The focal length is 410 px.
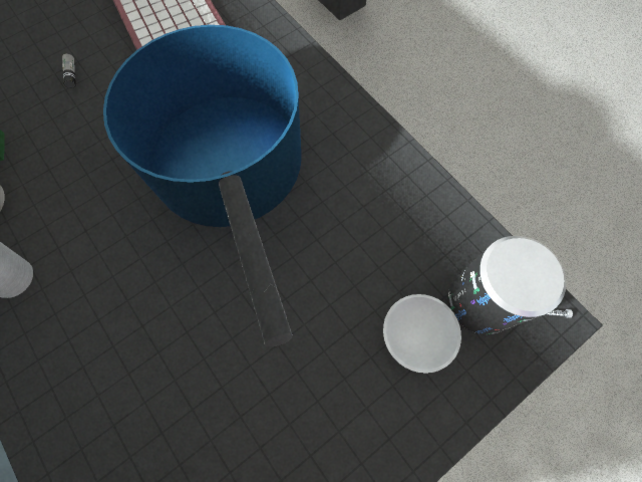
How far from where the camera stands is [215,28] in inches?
18.06

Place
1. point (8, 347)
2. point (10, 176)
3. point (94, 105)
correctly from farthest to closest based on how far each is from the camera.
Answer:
1. point (94, 105)
2. point (10, 176)
3. point (8, 347)

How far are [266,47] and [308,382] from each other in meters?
0.367

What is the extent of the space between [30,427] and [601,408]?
1.325 m

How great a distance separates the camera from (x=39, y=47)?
1.970 ft

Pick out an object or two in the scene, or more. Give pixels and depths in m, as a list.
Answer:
- can [508,285]: 0.352 m
- bowl [421,333]: 0.442 m
- pot [213,130]: 0.540 m
- battery [68,70]: 0.566 m

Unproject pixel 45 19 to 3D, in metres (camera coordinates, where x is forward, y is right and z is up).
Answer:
(0.621, -0.417, 0.335)

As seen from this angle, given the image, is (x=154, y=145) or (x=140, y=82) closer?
(x=140, y=82)

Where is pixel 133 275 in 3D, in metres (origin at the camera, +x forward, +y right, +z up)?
(0.473, -0.216, -0.040)

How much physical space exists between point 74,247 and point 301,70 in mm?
375

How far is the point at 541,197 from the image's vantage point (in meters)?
1.377

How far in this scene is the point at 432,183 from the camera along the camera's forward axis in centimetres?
51.3

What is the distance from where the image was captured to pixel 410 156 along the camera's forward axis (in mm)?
527

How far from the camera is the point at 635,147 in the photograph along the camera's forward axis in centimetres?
144.4

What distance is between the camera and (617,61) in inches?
62.36

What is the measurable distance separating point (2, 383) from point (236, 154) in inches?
14.13

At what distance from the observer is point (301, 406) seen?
1.381 ft
